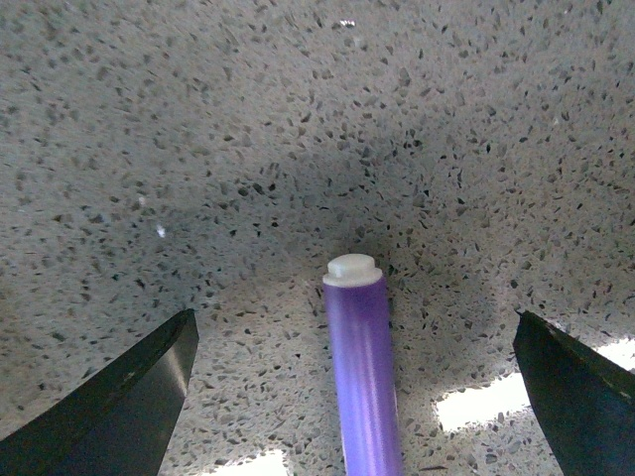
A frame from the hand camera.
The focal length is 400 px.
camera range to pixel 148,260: 4 in
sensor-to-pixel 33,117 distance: 4 in
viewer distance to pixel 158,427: 3 in
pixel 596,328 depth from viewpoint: 4 in
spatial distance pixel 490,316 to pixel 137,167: 4 in
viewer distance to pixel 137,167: 4 in
